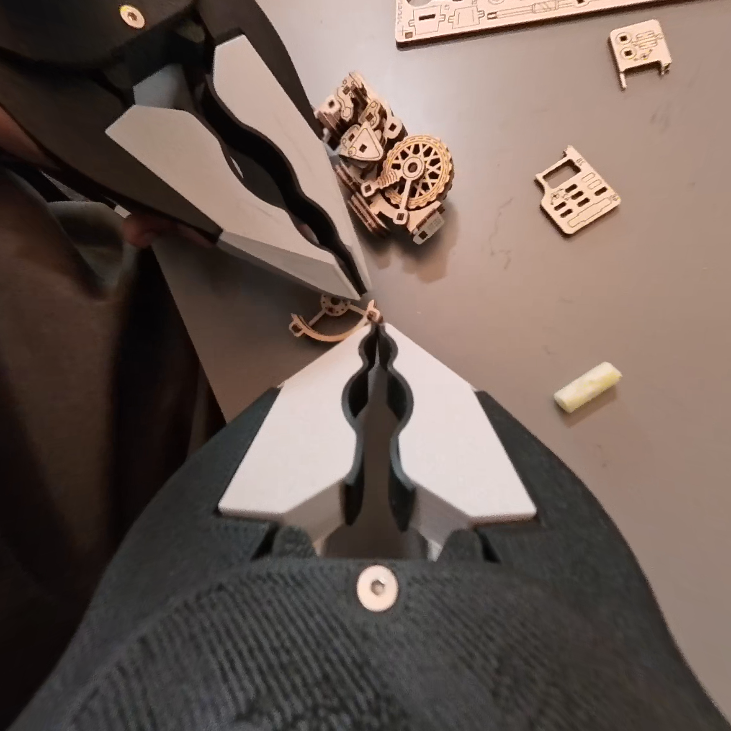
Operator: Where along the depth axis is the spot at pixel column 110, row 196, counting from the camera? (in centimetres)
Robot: 10.8 centimeters
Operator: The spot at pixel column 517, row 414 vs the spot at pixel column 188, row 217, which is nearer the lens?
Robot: the spot at pixel column 188, row 217
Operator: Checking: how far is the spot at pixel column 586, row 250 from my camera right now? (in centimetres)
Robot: 15.1 centimeters
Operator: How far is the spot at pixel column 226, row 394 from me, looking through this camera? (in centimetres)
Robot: 18.2 centimeters
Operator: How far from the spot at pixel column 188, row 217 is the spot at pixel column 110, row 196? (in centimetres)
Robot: 2.2 centimeters
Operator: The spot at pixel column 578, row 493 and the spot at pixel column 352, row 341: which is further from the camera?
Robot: the spot at pixel column 352, row 341
